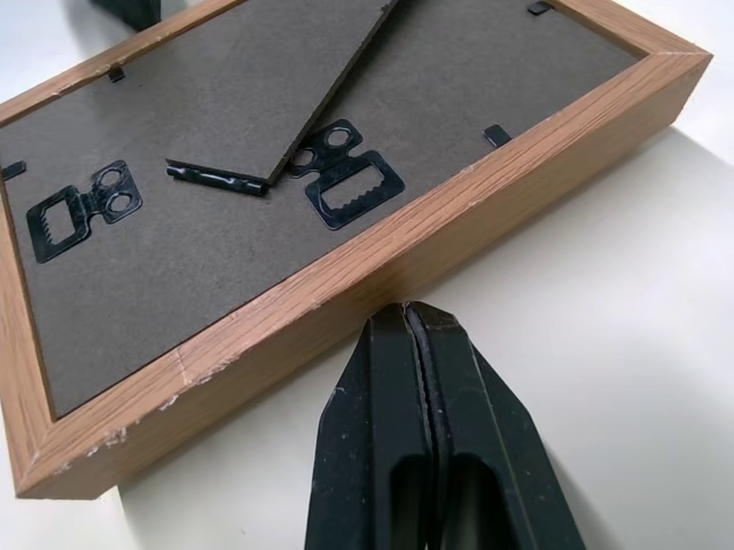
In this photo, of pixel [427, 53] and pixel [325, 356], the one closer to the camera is pixel [325, 356].
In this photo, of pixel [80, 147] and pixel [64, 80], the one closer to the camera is pixel [80, 147].
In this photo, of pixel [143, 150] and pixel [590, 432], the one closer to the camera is pixel [590, 432].
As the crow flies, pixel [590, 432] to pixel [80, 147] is 14.8 centimetres.
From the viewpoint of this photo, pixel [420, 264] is 9.4 centimetres away.
